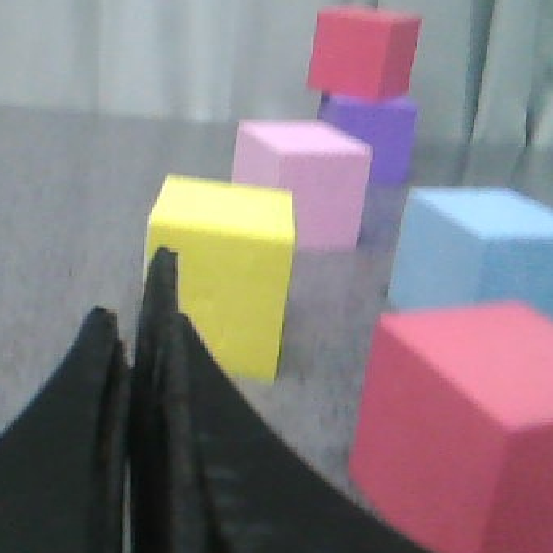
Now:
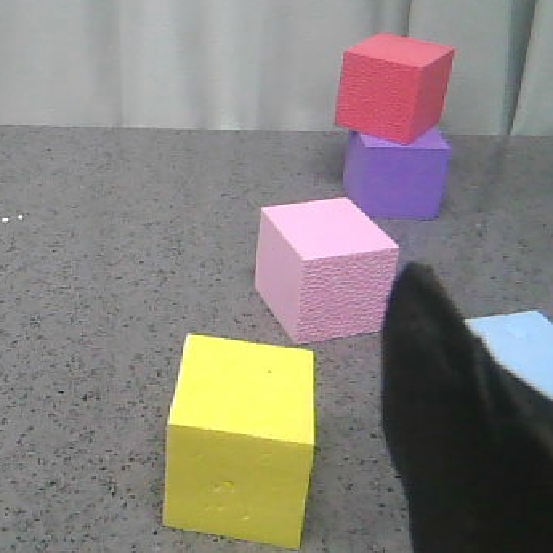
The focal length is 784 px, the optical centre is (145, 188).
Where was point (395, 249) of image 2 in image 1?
[367, 156]
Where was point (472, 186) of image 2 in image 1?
[437, 166]
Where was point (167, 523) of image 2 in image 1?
hidden
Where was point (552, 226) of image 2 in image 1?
hidden
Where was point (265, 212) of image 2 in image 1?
[241, 130]
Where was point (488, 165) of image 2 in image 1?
[452, 154]
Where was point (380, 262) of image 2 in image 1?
[354, 167]
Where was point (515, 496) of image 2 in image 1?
on the gripper
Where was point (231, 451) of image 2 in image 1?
[210, 256]
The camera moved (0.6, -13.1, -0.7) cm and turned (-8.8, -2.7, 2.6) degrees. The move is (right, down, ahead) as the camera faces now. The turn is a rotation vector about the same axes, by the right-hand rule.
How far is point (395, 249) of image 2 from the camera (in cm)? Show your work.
In image 1: (367, 156)
Lens distortion: small
With the camera's turn undone = (367, 156) rotated by (8.8, 2.7, -2.6) degrees = (408, 21)
Disparity in y = 21 - 249 = -228 px
Pixels from centre = 21 - 188 = -167 px
Depth = (focal length × move down - pixels from centre × move ahead) / disparity = (784 × (-13.1) - (-167) × (-0.7)) / (-228) = (-10270.4 - 116.9) / (-228) = -10387.3 / (-228) = 45.6 cm
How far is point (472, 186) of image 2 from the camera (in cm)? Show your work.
In image 1: (437, 166)
Lens distortion: small
With the camera's turn undone = (437, 166) rotated by (8.8, 2.7, -2.6) degrees = (481, 28)
Disparity in y = 28 - 186 = -158 px
Pixels from centre = 28 - 188 = -160 px
Depth = (focal length × move down - pixels from centre × move ahead) / disparity = (784 × (-13.1) - (-160) × (-0.7)) / (-158) = (-10270.4 - 112) / (-158) = -10382.4 / (-158) = 65.7 cm
